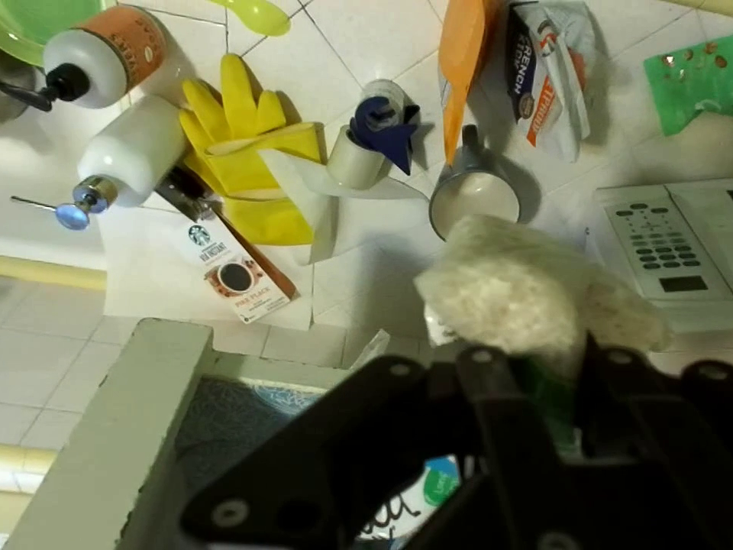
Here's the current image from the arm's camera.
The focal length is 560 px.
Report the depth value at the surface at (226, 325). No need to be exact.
Roughly 33 inches
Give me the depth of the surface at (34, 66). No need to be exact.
Roughly 29 inches
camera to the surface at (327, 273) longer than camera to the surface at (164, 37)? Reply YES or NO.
YES
